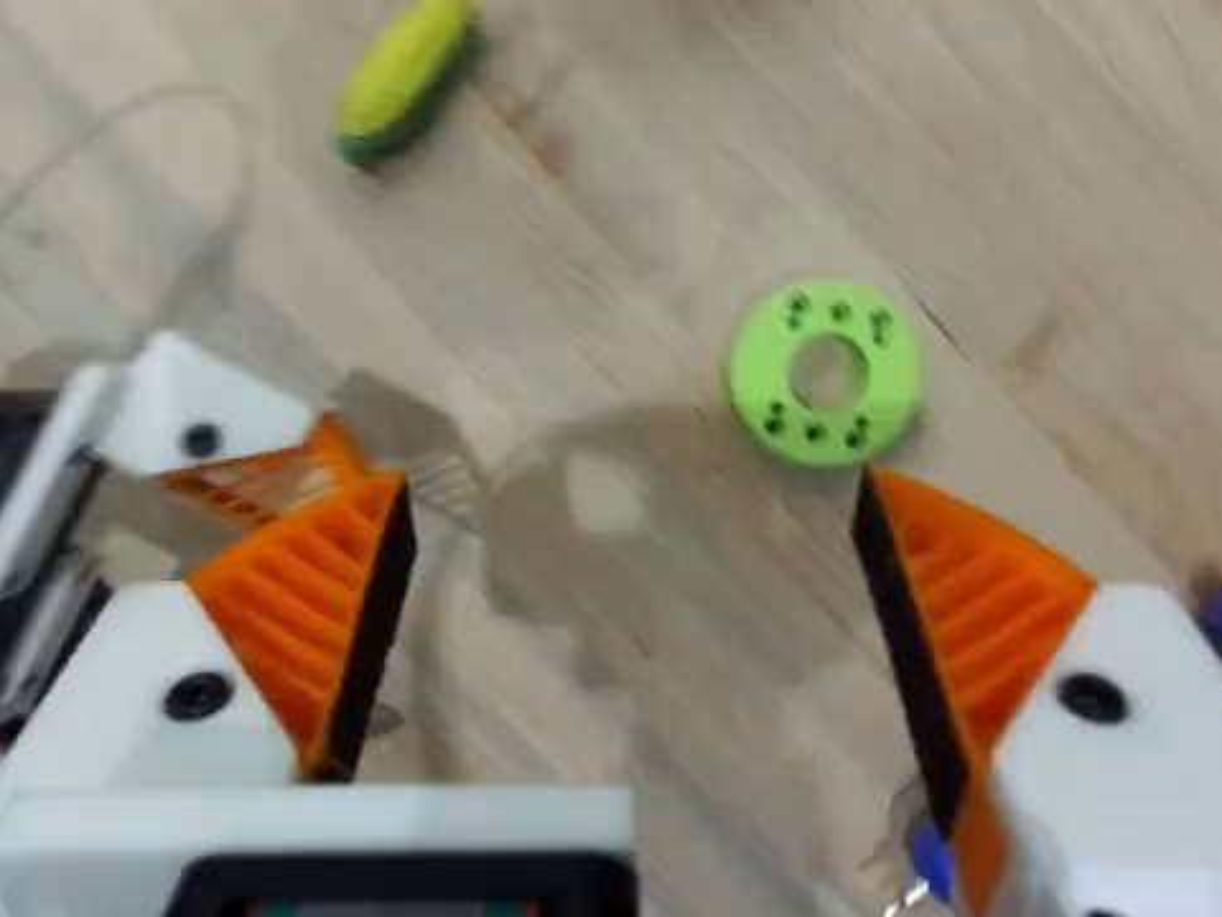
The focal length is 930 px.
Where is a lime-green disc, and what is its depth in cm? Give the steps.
Pixel: (826, 436)
Edges: (729, 371), (920, 371)
Apparent span = 920 - 729 = 191 px
Physical span ≈ 8.8 cm
Distance from the camera = focal length · physical span / apparent span = 930 · 8.8 / 191 = 42.8 cm
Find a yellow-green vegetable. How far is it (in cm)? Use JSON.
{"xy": [408, 75], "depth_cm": 41.3}
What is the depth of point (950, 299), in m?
0.449
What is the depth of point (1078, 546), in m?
0.452
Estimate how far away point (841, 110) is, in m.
0.447
